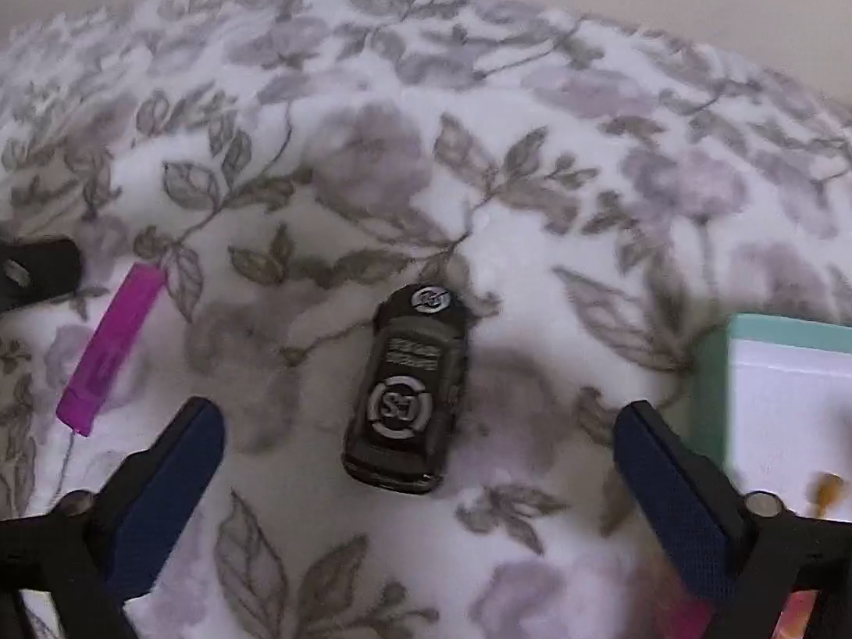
- quick one: does the black toy car move right or left to get to the lighter?
- Left
- Is the width of the black toy car over 0.07 m? Yes or no?
- No
